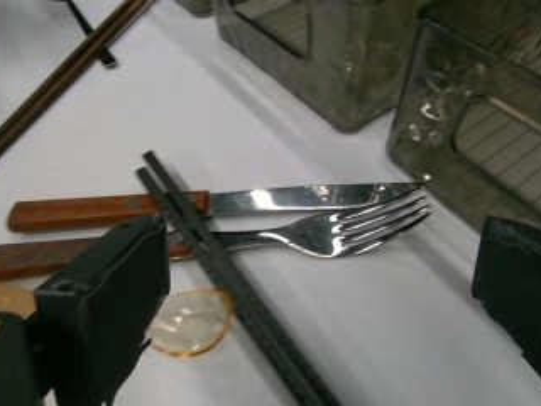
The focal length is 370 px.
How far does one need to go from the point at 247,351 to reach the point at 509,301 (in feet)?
0.32

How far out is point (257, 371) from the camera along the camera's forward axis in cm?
14.0

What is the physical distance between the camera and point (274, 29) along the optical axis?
0.23 meters

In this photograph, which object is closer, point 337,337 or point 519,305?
point 519,305

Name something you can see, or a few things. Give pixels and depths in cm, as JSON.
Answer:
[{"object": "wooden-handled knife", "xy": [205, 203], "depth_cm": 17.8}, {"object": "translucent amber spoon", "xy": [186, 322], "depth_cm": 14.9}]

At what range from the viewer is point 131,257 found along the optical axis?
0.07m

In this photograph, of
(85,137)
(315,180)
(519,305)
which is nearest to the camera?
(519,305)

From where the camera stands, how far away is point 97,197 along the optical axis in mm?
183

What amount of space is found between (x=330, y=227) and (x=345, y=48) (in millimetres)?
85

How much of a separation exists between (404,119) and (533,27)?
0.11 meters

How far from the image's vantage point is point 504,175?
18.0 cm

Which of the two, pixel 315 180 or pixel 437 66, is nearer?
pixel 437 66

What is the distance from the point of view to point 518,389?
0.412 ft

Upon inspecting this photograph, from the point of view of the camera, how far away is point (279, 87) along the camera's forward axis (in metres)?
0.24

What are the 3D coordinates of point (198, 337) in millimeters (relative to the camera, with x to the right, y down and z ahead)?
(-28, 53, 146)

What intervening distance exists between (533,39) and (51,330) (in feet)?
0.91

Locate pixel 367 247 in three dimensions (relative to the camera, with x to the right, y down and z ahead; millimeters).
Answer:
(43, 20, 162)

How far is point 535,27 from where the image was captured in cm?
20.6
